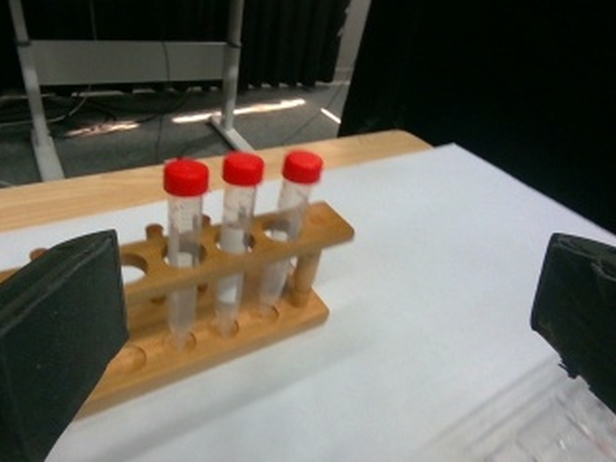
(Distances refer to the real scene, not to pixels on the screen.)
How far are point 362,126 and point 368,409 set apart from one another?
1.462m

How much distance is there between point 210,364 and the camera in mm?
257

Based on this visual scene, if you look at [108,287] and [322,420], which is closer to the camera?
[108,287]

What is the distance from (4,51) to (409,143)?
5.990ft

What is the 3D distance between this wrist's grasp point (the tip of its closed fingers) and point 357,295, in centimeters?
23.2

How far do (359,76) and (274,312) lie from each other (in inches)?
54.39

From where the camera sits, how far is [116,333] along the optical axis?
0.084 m

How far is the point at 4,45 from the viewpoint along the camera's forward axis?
64.73 inches

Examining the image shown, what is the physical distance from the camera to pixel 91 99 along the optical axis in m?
1.912

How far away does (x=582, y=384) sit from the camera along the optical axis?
12.15 inches

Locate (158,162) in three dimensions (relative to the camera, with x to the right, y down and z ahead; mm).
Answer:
(-584, -267, 1606)

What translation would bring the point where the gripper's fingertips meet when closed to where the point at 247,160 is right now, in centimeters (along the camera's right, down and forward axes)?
(-3.5, -4.3, 9.5)

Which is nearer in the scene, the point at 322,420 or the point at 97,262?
the point at 97,262

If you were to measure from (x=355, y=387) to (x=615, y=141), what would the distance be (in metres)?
0.970

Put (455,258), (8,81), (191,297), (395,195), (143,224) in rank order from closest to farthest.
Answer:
(191,297), (143,224), (455,258), (395,195), (8,81)

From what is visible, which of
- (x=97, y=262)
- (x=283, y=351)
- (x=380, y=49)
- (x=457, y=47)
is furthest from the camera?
(x=380, y=49)

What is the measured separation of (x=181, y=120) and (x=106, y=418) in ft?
6.193

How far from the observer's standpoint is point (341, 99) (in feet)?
8.394

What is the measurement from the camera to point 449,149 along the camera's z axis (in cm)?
62.1

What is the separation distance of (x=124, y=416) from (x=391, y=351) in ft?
0.586

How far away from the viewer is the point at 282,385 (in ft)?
0.854

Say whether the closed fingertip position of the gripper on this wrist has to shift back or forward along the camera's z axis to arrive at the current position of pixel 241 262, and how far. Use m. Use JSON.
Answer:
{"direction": "forward", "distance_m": 0.106}

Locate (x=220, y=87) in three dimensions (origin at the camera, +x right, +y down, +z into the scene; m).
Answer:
(-0.488, -0.797, 2.300)

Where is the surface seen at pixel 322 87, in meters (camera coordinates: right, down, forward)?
(0.089, -0.912, 2.665)

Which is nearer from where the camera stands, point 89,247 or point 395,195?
point 89,247

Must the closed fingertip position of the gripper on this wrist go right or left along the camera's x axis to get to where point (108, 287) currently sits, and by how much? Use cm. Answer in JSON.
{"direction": "left", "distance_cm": 4.3}

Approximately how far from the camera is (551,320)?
87mm
